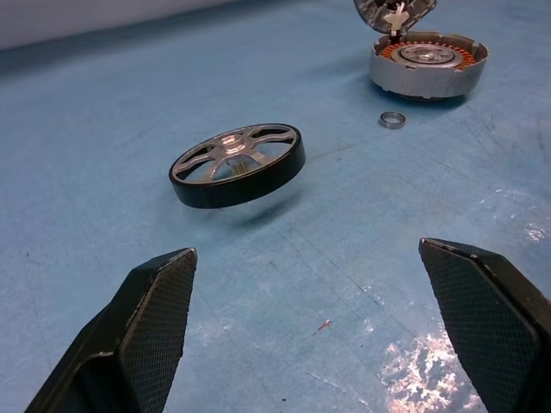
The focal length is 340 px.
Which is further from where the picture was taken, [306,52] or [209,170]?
[306,52]

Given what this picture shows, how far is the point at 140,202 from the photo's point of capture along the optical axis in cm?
22.7

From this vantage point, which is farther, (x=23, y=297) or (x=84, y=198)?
(x=84, y=198)

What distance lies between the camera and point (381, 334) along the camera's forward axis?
150 millimetres

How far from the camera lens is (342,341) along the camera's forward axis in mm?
149

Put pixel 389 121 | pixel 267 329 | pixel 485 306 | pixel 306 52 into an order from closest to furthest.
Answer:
pixel 485 306 < pixel 267 329 < pixel 389 121 < pixel 306 52

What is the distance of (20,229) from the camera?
218 millimetres

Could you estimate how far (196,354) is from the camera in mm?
150

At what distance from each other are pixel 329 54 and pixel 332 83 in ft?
0.277

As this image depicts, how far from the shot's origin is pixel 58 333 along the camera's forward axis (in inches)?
6.41

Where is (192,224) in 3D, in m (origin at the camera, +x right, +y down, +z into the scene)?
(-0.051, 0.009, 0.208)

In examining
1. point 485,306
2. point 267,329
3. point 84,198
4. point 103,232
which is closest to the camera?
point 485,306

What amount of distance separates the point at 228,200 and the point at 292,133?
0.061 metres

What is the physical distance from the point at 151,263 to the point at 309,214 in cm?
12.8

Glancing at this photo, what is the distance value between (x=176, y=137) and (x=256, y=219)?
129mm

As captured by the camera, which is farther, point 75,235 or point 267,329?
point 75,235

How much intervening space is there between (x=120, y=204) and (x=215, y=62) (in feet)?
0.843

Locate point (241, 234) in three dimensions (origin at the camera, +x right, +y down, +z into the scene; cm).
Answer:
(-1.9, 1.5, 19.7)

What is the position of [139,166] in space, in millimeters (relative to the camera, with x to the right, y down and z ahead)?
(-105, -33, 260)

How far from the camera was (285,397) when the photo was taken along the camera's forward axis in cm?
13.5

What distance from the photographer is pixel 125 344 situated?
0.063m

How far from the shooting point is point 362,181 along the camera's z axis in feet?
0.731

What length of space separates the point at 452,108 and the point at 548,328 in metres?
0.263
